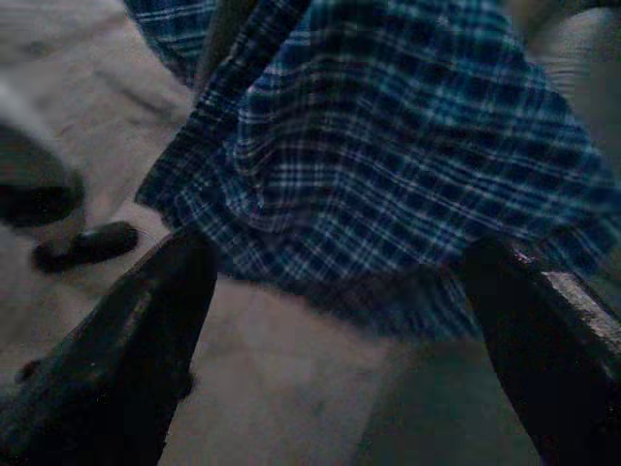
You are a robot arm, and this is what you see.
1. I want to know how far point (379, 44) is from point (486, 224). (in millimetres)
75
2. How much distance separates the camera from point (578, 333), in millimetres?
65
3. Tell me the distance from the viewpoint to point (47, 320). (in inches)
26.2
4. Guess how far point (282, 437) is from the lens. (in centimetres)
67.2
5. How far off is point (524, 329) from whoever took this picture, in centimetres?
7.9
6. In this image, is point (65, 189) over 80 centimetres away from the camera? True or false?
false
